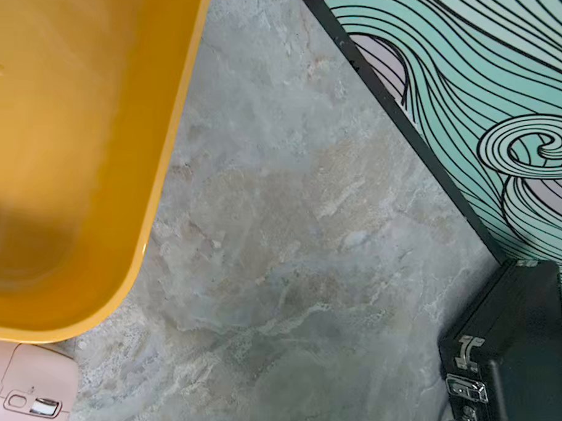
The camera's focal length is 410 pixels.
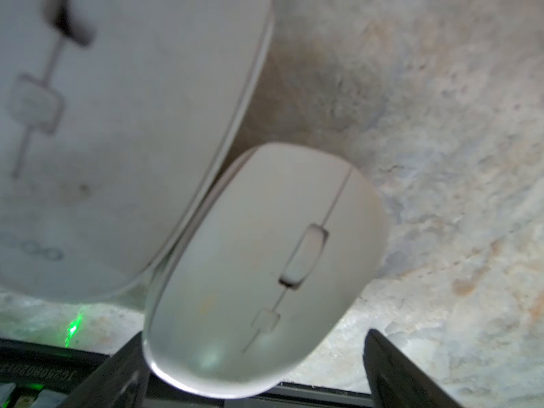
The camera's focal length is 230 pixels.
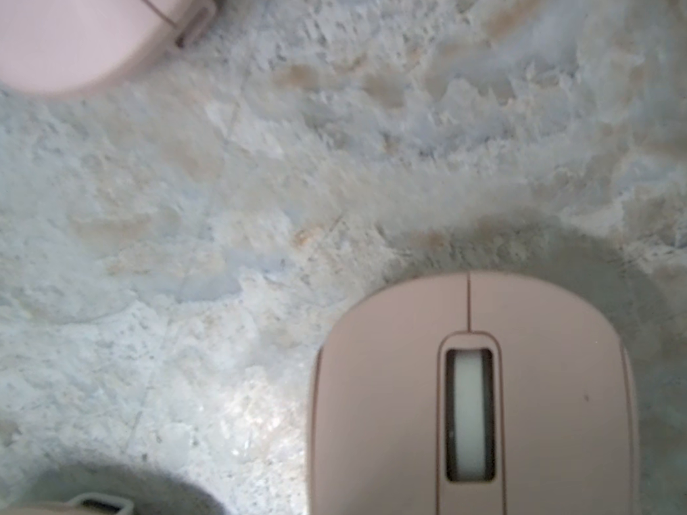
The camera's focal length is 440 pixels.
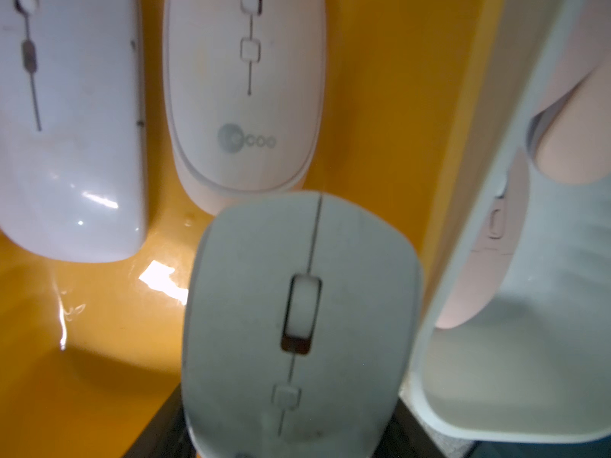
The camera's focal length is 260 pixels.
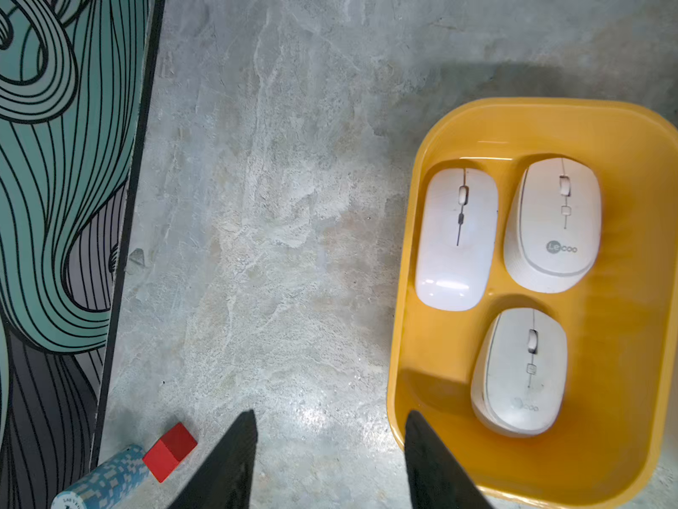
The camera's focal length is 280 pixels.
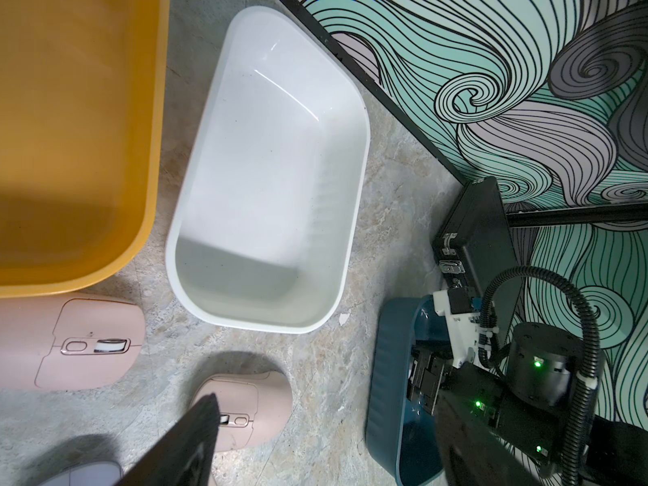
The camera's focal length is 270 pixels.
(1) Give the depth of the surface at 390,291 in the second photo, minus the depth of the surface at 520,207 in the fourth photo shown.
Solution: -3.9cm
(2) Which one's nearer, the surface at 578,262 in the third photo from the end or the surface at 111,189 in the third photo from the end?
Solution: the surface at 111,189 in the third photo from the end
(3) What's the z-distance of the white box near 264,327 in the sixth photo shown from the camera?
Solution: 21.9cm
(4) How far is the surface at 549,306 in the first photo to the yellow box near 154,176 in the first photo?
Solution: 58.0cm
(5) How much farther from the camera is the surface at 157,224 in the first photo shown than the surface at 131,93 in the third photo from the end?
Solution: 18.9cm
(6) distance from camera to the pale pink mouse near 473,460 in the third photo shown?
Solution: 7.0cm
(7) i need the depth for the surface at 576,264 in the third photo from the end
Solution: 19.5cm
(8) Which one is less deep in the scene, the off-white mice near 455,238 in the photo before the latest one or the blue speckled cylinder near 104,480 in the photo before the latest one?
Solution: the off-white mice
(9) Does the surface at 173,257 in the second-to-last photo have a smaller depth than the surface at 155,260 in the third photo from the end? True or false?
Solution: false
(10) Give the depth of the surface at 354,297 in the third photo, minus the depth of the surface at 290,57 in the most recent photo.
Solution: -16.7cm
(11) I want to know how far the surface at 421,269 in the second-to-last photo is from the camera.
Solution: 22.9cm
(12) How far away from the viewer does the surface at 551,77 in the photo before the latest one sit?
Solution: 24.9cm
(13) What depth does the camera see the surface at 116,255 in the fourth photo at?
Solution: 11.0cm
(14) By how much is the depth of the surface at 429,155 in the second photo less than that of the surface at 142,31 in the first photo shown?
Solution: 18.5cm
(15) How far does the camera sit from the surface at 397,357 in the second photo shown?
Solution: 7.7cm
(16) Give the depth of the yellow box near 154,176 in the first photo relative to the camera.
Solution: 20.7cm
